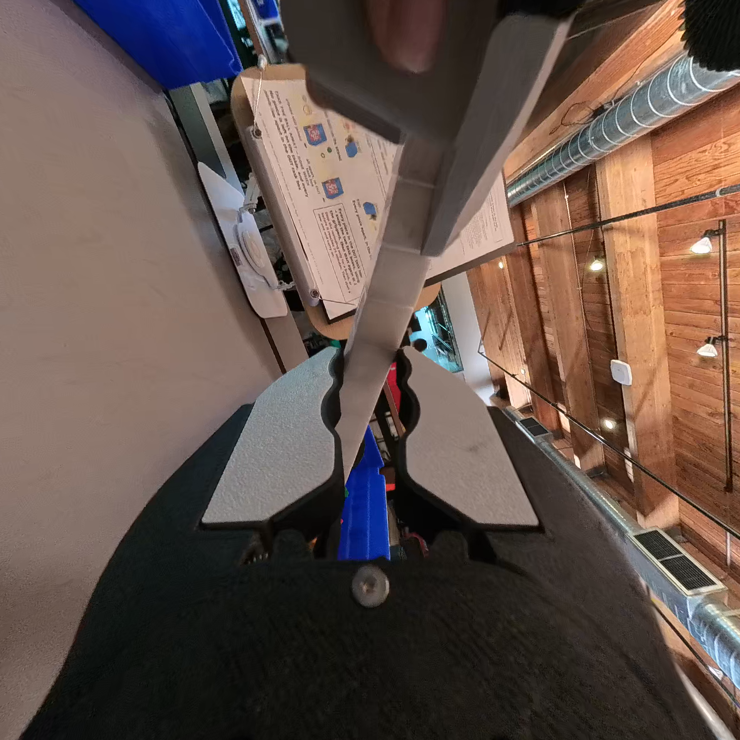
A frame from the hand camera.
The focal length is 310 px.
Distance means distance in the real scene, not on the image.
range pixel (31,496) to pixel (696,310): 400.2 cm
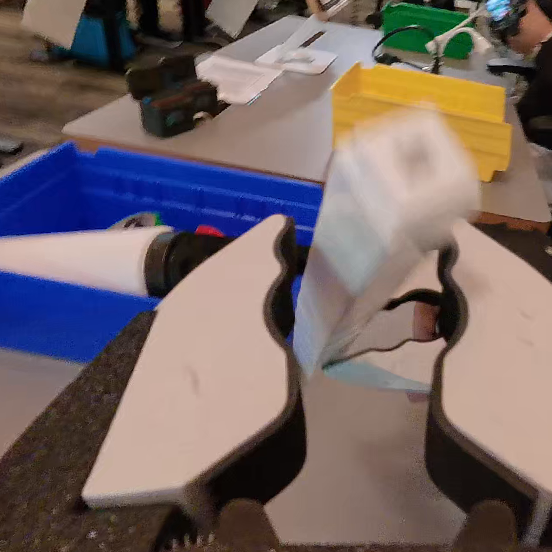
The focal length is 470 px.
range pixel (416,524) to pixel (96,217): 47.0 cm
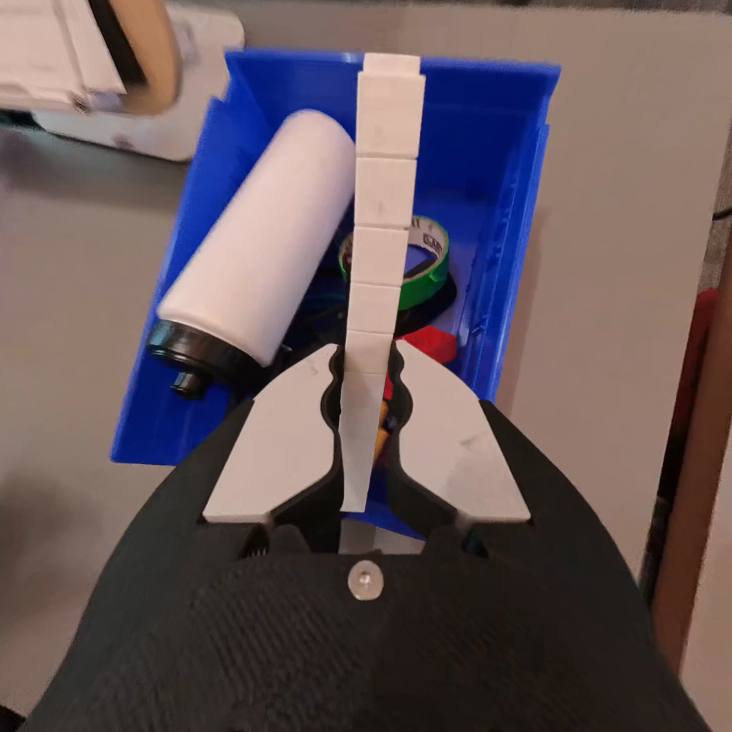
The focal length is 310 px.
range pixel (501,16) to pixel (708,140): 21.0 cm
